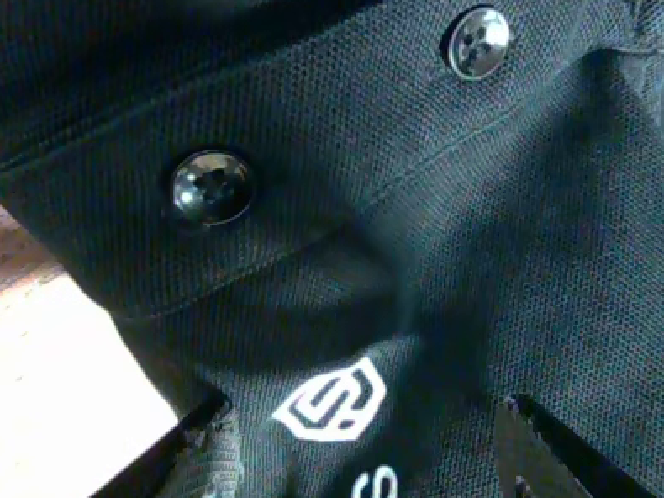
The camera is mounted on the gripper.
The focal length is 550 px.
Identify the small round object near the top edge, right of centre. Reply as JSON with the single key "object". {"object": "button"}
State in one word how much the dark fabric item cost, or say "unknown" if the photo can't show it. Unknown
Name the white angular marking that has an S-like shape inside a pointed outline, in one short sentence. It is a logo printed on the dark fabric.
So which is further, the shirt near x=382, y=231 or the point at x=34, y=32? The shirt near x=382, y=231.
